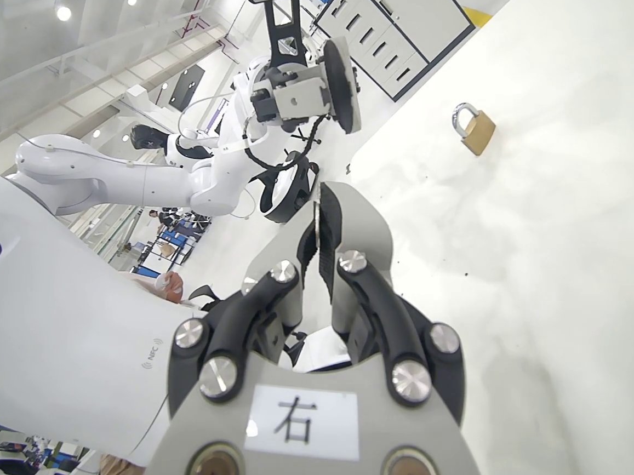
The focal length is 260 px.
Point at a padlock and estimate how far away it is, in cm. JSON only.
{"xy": [474, 129], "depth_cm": 31.1}
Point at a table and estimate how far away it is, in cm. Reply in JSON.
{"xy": [554, 209], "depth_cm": 22.3}
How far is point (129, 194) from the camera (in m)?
0.467
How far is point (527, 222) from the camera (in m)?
0.237
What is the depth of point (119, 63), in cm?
443.4
